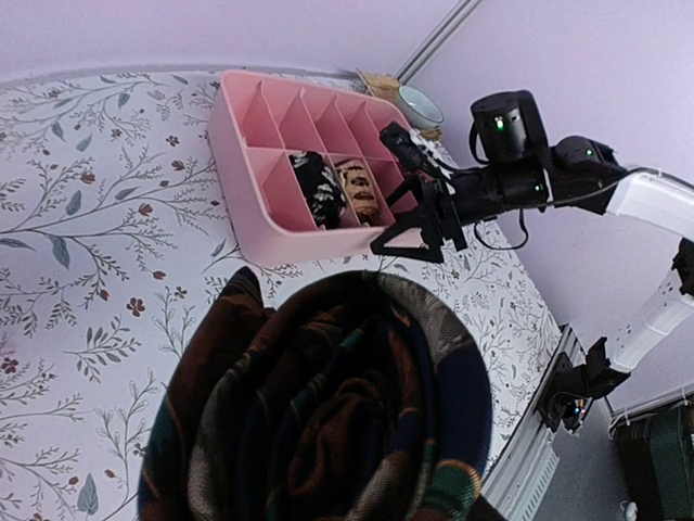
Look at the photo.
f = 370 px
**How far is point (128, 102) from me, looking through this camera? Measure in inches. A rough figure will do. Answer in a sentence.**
In this image, the depth of point (128, 102) is roughly 15 in.

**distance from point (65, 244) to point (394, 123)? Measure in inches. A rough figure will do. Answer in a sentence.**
Point (394, 123) lies at a distance from point (65, 244) of about 13 in.

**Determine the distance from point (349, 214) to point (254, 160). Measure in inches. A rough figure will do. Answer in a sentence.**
The distance separating point (349, 214) and point (254, 160) is roughly 5 in.

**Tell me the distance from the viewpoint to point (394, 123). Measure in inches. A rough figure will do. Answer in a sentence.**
In this image, the depth of point (394, 123) is roughly 14 in.

